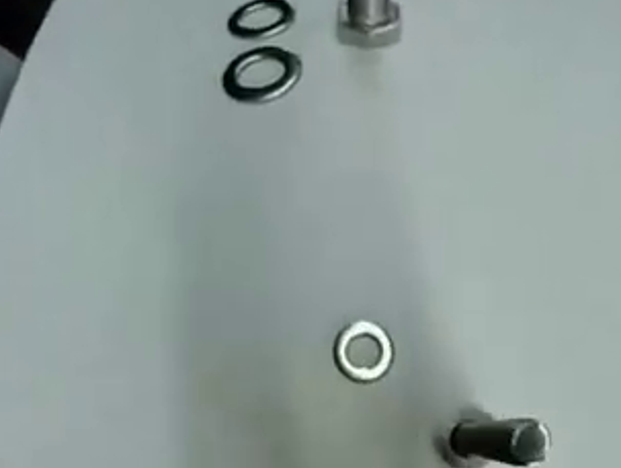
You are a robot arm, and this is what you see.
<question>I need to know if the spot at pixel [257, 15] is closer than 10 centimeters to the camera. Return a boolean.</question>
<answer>False</answer>
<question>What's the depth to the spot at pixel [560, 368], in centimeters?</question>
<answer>Approx. 12 centimeters</answer>
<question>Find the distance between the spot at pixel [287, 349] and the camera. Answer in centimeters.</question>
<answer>Approx. 14 centimeters</answer>
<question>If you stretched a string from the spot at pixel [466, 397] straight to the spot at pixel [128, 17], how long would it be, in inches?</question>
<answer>Approx. 11 inches</answer>
